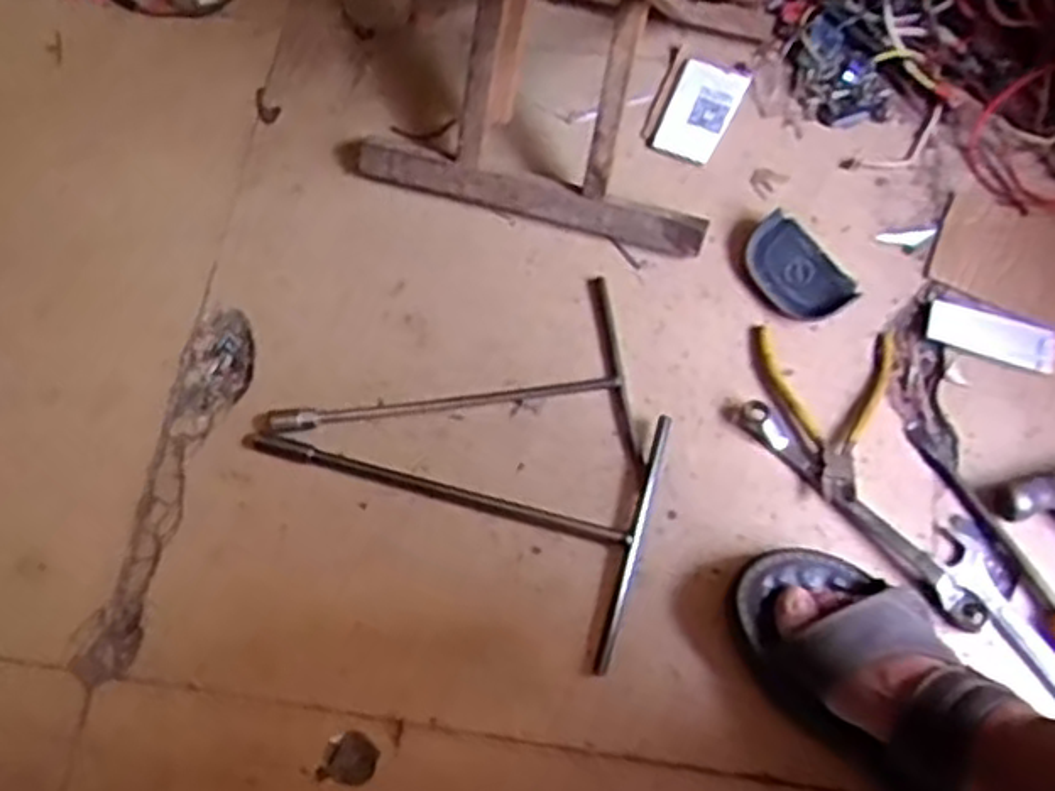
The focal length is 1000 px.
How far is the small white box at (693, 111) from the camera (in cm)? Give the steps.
Opposite edges: (719, 66), (676, 158)
Physical size ≈ 8.7 cm
Apparent size = √((719 - 676)² + (158 - 66)²) = 102 px
Distance from the camera = focal length · physical size / apparent size = 1000 · 8.7 / 102 = 85.3 cm
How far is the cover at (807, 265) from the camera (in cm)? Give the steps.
Opposite edges: (756, 225), (839, 310)
Physical size ≈ 9.7 cm
Apparent size = √((839 - 756)² + (310 - 225)²) = 119 px
Distance from the camera = focal length · physical size / apparent size = 1000 · 9.7 / 119 = 81.5 cm
